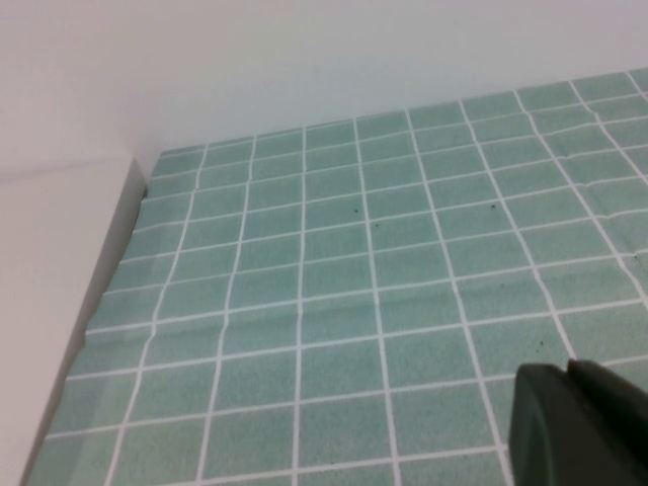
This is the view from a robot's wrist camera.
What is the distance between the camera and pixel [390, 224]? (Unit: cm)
45.4 centimetres
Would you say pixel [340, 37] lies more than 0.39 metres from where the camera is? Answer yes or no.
yes
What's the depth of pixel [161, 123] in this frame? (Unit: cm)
58.6 centimetres
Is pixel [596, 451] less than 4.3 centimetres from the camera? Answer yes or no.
no
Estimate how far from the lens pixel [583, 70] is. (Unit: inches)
22.2 inches
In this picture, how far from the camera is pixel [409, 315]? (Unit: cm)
37.6 centimetres
